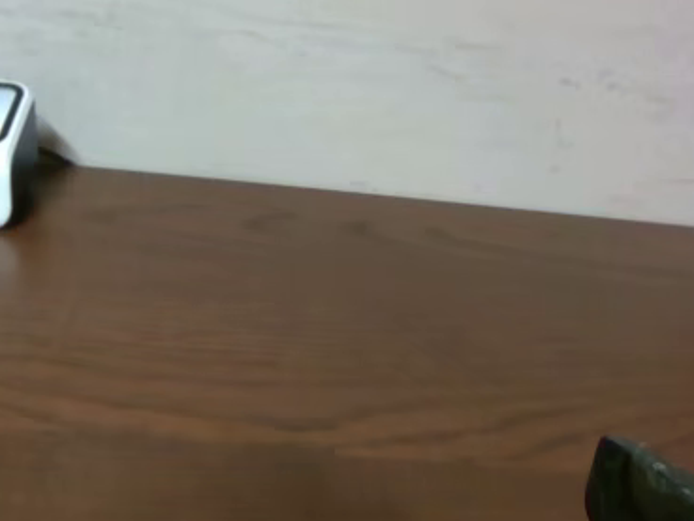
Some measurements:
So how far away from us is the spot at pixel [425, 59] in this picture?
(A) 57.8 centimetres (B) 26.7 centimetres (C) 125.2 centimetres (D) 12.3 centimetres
(A) 57.8 centimetres
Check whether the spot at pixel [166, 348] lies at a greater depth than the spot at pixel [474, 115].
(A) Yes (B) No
(B) No
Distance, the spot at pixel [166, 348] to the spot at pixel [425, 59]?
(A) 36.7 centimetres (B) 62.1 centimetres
(A) 36.7 centimetres
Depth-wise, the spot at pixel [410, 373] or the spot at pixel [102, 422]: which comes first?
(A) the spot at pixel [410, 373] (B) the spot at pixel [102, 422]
(B) the spot at pixel [102, 422]
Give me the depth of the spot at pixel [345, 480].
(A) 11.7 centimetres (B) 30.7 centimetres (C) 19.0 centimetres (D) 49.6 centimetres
(B) 30.7 centimetres
